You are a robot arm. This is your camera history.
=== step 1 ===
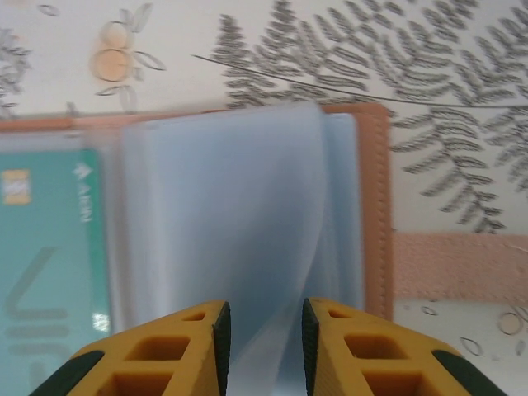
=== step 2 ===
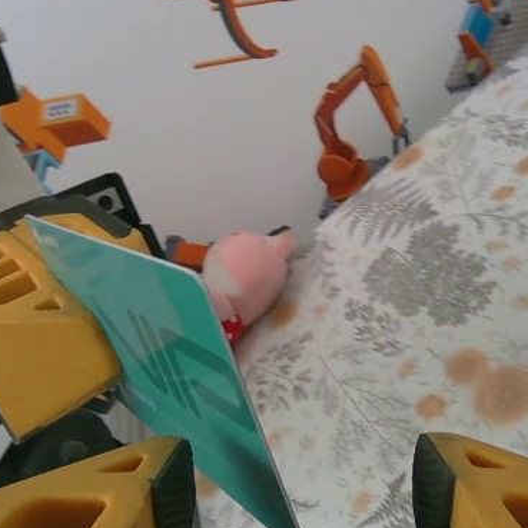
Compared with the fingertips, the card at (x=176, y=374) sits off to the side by 2.2 centimetres to the left.
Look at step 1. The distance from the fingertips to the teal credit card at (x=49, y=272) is 7.2 centimetres.
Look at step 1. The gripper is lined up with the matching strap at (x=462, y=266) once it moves 6.4 centimetres to the right and 0.6 centimetres up.
